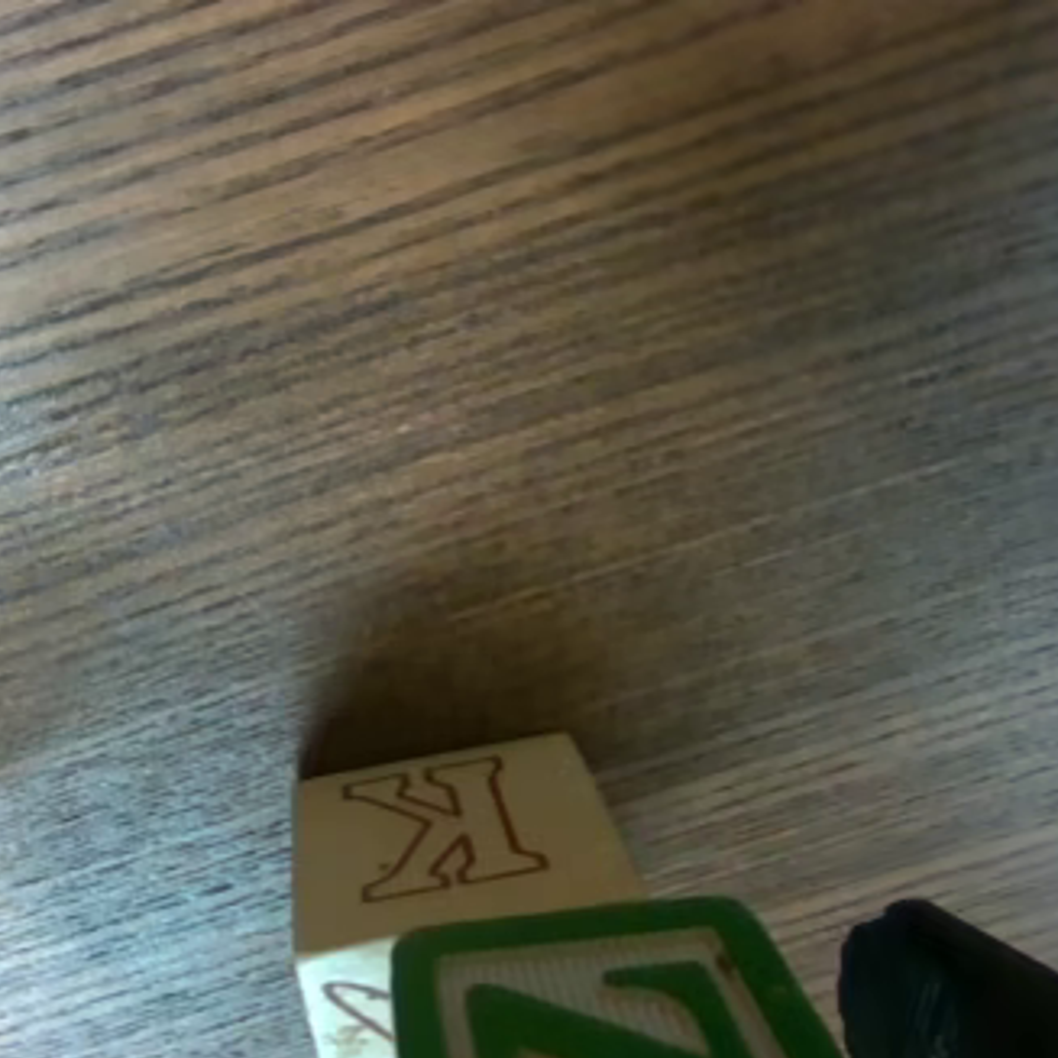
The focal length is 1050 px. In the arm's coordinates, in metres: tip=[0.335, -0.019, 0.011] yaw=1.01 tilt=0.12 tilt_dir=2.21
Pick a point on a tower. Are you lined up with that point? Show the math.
Tower: at (467, 891)
Going straight down, the gripper lands at: (378, 958)
Gap right in the image ≈ 0.007 m
Gap up in the image ≈ 0.008 m
Image right, in the arm's axes = (cos(yaw), sin(yaw)) = (cos(1.01), sin(1.01)) = (0.532, 0.847)
Image up, in the arm's axes = (-sin(yaw), cos(yaw)) = (-0.847, 0.532)
Move = gap right × image right + gap up × image up = 0.007 × (0.532, 0.847) + 0.008 × (-0.847, 0.532) = (-0.003, 0.010) m
Target = tip + move = (0.335, -0.019) + (-0.003, 0.010) = (0.332, -0.009) m
Distance to move = √((-0.003)² + 0.010²) = 0.010 m
Lined up (within 0.02 m)? 0.010 < 0.02, so yes
